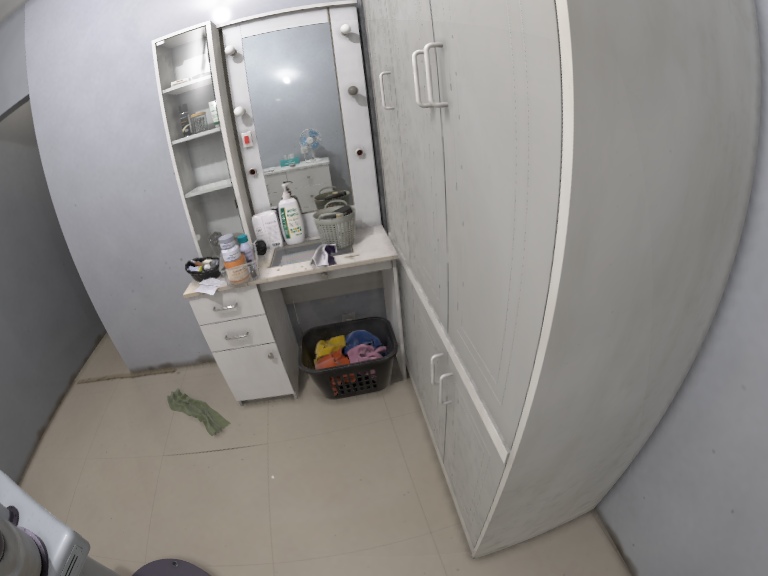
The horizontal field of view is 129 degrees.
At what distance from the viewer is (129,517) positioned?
3.432ft

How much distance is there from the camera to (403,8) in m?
0.655

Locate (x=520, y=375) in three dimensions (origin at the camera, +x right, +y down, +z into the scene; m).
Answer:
(0.215, 0.138, 0.499)

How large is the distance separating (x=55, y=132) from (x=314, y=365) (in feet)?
6.887

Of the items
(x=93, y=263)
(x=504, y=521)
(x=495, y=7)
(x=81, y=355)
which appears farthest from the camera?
(x=81, y=355)

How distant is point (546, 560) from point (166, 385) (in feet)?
7.501

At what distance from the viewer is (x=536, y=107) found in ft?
1.060

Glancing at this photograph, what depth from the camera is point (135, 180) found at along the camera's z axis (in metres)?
1.434

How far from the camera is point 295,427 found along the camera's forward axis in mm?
1575

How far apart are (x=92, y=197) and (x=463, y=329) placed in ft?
6.700

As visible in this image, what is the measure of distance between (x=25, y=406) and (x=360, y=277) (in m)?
2.556

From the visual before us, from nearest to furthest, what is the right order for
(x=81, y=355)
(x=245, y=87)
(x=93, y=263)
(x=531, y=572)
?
1. (x=531, y=572)
2. (x=245, y=87)
3. (x=93, y=263)
4. (x=81, y=355)

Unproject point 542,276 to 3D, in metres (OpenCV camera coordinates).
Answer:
(0.199, -0.014, 0.397)

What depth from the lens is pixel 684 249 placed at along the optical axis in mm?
387

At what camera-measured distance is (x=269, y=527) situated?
3.612 feet

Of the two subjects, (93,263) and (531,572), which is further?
(93,263)

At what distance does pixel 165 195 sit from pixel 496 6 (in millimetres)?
1777

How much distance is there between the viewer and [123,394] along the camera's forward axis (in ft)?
5.880

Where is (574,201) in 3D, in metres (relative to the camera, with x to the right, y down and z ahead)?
(0.201, -0.091, 0.315)

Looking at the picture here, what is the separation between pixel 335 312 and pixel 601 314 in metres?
1.750

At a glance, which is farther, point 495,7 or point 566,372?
point 566,372

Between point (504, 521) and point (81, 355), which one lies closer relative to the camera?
point (504, 521)

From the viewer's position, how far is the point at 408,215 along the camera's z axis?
3.681ft
